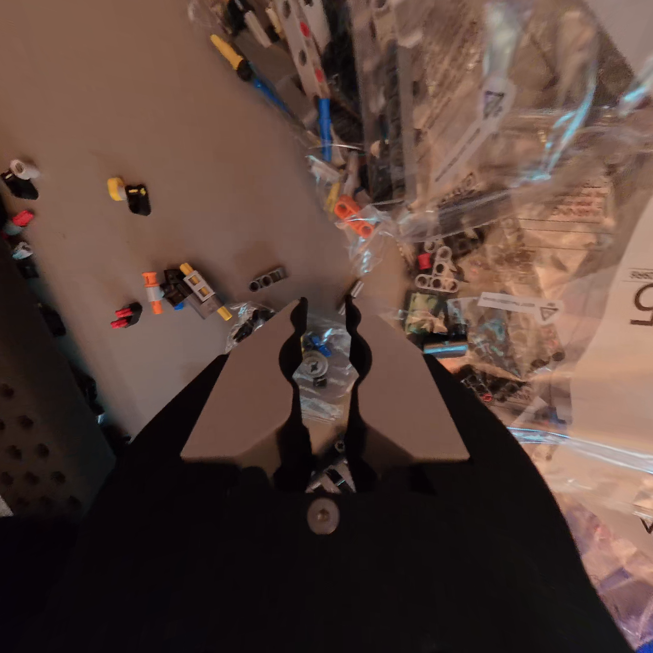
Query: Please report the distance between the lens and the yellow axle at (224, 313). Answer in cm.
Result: about 16.3 centimeters
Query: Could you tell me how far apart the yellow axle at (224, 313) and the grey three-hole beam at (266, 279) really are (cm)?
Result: about 3.2 centimeters
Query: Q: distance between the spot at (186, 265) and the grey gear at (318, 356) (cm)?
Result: about 9.3 centimeters
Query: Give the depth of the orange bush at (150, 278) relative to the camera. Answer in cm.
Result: about 15.4 centimeters
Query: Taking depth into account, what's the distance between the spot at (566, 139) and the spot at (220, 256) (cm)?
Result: about 17.8 centimeters
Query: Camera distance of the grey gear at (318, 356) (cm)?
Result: about 17.4 centimeters
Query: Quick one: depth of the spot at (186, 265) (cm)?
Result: about 15.6 centimeters
